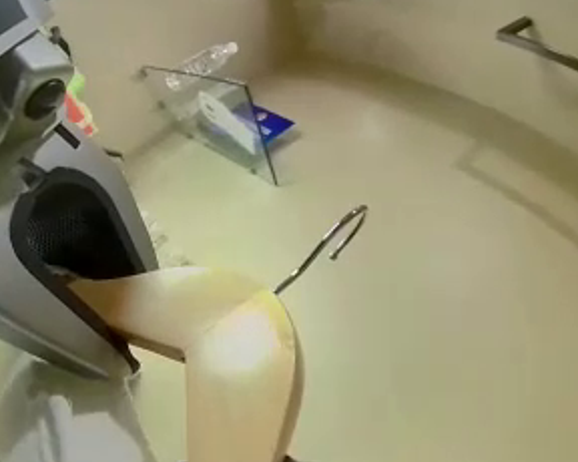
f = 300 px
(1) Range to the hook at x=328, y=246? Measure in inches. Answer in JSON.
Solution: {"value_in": 24.2}
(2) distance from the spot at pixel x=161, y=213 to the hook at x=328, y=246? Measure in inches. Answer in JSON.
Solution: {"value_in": 17.8}
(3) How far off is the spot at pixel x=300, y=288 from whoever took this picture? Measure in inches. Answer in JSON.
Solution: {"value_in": 22.1}
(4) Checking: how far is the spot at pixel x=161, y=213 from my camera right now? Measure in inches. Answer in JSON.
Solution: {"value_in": 30.6}
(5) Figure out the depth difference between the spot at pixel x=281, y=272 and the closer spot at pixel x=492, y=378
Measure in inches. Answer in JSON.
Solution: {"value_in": 7.4}
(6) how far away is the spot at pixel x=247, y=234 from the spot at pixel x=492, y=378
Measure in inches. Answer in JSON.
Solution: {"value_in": 21.1}
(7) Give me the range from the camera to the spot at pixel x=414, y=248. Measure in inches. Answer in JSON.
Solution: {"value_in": 22.8}
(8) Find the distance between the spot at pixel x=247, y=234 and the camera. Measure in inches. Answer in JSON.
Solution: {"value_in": 26.4}
